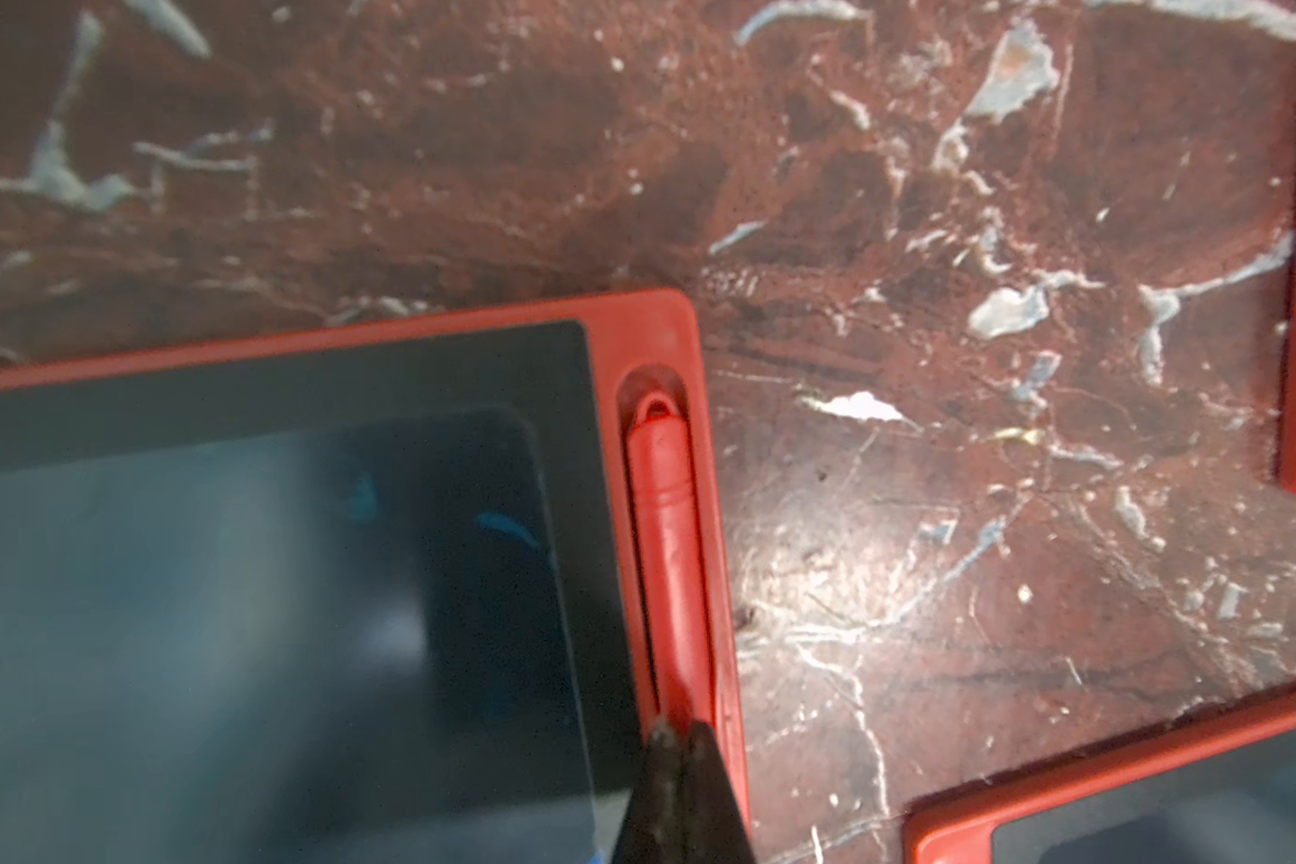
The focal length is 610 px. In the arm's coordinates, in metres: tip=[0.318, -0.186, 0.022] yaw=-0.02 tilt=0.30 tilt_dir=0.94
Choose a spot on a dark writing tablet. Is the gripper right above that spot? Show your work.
Dark writing tablet: at (189, 615)
Spot straight below the gripper: (672, 720)
Offset right in the picture ≈ -0.068 m
Offset up in the picture ≈ 0.026 m
Picture right, in the arm's axes = (cos(yaw), sin(yaw)) = (cos(-0.02), sin(-0.02)) = (1.000, -0.020)
Picture up, in the arm's axes = (-sin(yaw), cos(yaw)) = (0.020, 1.000)
Move = offset right * picture right + offset up * picture up = -0.068 * (1.000, -0.020) + 0.026 * (0.020, 1.000) = (-0.067, 0.027) m
Goal = tip + move = (0.318, -0.186) + (-0.067, 0.027) = (0.251, -0.159) m
Length of the move = sqrt((-0.067)^2 + 0.027^2) = 0.072 m
Lined up (within 0.02 m)? 0.072 >= 0.02, so no
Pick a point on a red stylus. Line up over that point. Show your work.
Red stylus: at (662, 559)
Spot straight below the gripper: (672, 720)
Offset right in the picture ≈ -0.003 m
Offset up in the picture ≈ 0.030 m
Picture right, in the arm's axes = (cos(yaw), sin(yaw)) = (cos(-0.02), sin(-0.02)) = (1.000, -0.020)
Picture up, in the arm's axes = (-sin(yaw), cos(yaw)) = (0.020, 1.000)
Move = offset right * picture right + offset up * picture up = -0.003 * (1.000, -0.020) + 0.030 * (0.020, 1.000) = (-0.002, 0.030) m
Goal = tip + move = (0.318, -0.186) + (-0.002, 0.030) = (0.316, -0.156) m
Length of the move = sqrt((-0.002)^2 + 0.030^2) = 0.030 m
Lined up to begin with (within 0.02 m)? 0.030 >= 0.02, so no
